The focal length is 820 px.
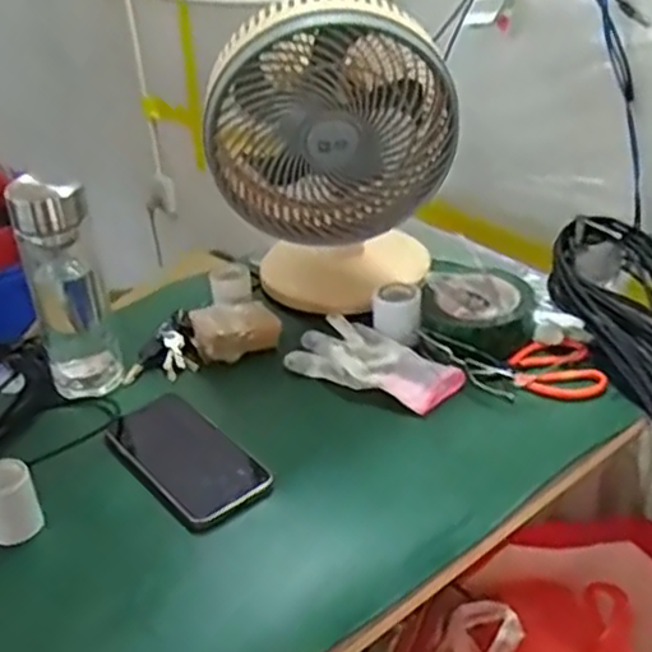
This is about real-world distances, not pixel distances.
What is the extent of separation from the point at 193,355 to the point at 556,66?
0.60 m

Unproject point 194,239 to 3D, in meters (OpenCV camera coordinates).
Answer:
(-0.299, -0.197, 1.850)

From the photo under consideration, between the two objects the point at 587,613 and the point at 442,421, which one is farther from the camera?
the point at 587,613

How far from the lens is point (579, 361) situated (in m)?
0.74

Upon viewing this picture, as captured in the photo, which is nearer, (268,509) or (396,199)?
(268,509)

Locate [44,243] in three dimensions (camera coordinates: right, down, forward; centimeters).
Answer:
(-24.1, -7.1, 69.2)

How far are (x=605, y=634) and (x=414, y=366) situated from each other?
30.0 cm

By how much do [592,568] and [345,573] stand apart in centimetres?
34.0

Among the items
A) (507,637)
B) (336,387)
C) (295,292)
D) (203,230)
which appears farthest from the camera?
(203,230)

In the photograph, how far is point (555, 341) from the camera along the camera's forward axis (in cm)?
77.8

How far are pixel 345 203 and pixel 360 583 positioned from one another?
0.40 meters

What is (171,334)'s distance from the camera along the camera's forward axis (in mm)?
815

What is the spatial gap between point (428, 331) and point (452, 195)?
1.298 ft

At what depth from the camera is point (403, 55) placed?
703 millimetres

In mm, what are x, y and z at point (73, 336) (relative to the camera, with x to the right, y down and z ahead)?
(-244, 10, 786)

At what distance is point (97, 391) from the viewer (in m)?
0.78

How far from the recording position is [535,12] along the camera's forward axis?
39.44 inches

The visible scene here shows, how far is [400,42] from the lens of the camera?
0.69 meters

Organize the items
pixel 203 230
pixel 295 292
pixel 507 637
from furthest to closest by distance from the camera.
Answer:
pixel 203 230 → pixel 295 292 → pixel 507 637

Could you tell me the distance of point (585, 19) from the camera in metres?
1.00

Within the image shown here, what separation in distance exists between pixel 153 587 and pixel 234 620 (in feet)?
0.22

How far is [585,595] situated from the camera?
0.79 metres

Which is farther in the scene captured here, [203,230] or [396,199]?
[203,230]
